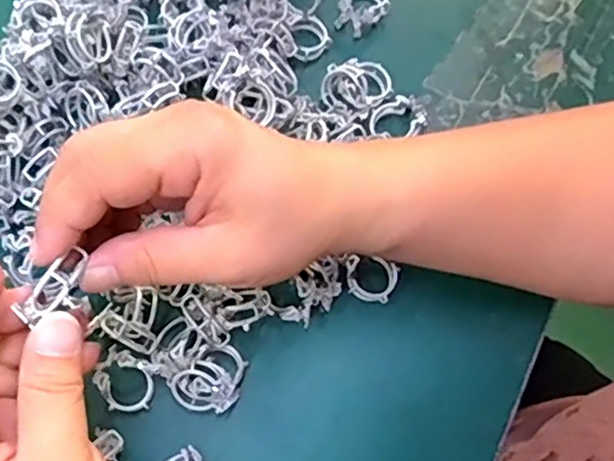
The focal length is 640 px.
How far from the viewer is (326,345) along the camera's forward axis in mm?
313

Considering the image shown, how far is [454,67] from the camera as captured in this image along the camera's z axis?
1.238ft

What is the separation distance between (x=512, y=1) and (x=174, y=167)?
26.9 centimetres

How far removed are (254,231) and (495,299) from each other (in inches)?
6.00

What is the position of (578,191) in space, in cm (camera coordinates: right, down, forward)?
(10.9, -1.5, 28.1)

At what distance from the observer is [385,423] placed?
30.2cm

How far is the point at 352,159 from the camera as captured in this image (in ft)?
0.819

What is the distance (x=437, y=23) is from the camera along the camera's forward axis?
388 mm

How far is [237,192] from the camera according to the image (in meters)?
0.217

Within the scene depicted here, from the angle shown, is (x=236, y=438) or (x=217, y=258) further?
(x=236, y=438)

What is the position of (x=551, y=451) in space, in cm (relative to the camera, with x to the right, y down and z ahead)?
(9.2, 8.6, 25.2)

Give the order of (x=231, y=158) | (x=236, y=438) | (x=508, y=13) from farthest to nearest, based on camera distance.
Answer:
(x=508, y=13), (x=236, y=438), (x=231, y=158)

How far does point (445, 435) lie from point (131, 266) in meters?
0.173

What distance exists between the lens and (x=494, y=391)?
313 mm

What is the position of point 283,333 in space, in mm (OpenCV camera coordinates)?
(-13, 51, 313)

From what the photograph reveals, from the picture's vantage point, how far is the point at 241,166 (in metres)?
0.217

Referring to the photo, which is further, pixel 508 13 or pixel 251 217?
pixel 508 13

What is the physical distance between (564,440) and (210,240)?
155mm

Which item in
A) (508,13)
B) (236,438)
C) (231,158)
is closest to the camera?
(231,158)

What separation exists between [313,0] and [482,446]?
253 millimetres

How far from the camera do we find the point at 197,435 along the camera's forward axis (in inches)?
11.48

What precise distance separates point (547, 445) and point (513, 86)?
202 millimetres
